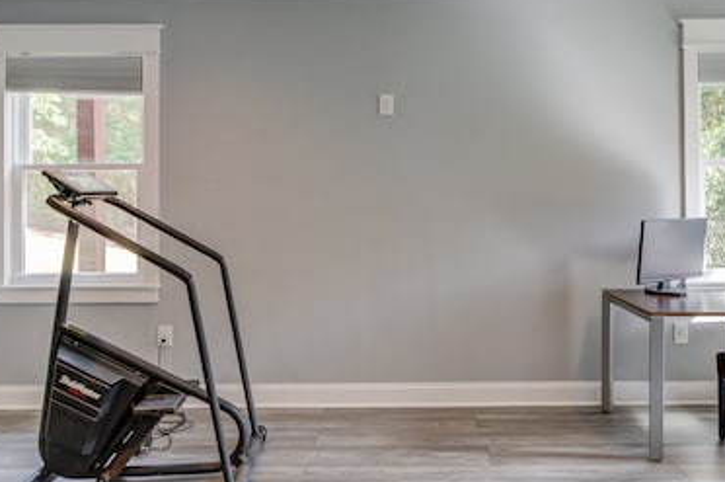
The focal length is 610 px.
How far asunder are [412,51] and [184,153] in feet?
4.87

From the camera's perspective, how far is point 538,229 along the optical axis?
3.60 metres

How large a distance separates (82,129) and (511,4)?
8.82 feet

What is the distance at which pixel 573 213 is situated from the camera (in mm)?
3574

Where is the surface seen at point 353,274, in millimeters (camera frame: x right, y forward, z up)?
(-42, 3707, -187)

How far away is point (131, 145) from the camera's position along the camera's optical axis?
3.78 meters

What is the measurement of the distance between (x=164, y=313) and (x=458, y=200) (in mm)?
1878

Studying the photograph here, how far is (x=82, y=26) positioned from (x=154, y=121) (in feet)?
2.31

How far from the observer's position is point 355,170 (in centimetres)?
366

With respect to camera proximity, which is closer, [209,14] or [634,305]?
[634,305]

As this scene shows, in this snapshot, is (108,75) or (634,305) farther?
(108,75)

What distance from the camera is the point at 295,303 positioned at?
374cm

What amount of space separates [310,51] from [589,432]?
103 inches

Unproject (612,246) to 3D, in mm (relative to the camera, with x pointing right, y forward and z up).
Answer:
(1494, 3571, -30)

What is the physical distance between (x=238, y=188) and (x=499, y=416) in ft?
6.57

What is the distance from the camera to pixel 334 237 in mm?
3701

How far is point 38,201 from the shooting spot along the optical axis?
3.89m

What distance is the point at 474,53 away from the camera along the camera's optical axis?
3536 millimetres

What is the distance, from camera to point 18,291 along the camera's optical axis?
382 centimetres

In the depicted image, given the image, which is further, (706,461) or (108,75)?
(108,75)

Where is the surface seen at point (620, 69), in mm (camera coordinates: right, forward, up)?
(1543, 3485, 1023)
